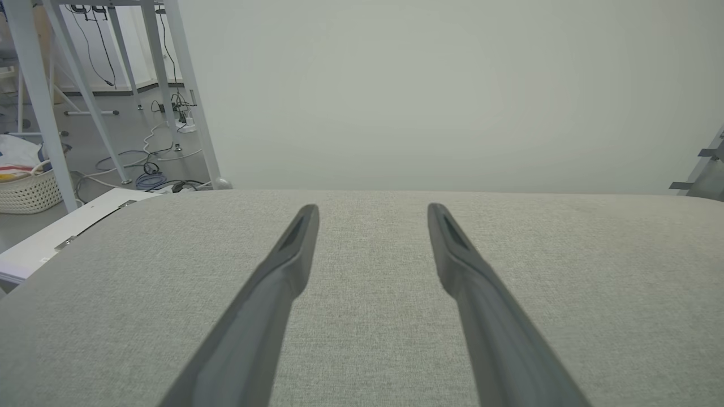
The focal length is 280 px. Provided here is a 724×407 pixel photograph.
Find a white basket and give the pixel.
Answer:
(28,189)

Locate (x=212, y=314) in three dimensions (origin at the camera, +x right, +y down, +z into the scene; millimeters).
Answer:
(-128, 103, 233)

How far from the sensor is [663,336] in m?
0.217

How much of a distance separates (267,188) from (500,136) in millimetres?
566

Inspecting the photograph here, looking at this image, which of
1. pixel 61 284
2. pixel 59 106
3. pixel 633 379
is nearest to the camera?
pixel 633 379

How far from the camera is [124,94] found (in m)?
2.271

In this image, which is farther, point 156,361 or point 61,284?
point 61,284

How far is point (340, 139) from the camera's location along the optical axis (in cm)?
61.9

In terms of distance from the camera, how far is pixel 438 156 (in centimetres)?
63.4

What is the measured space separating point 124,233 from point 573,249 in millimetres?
543

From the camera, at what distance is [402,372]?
196 mm

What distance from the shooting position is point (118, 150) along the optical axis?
146.9 cm

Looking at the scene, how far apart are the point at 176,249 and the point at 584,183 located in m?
0.841

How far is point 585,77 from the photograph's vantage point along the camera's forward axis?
1.736 feet

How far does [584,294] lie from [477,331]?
0.891 feet

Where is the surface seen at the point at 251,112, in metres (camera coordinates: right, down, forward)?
(-0.238, -0.179, 0.594)

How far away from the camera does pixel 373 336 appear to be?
0.719 ft

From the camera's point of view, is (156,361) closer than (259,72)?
Yes
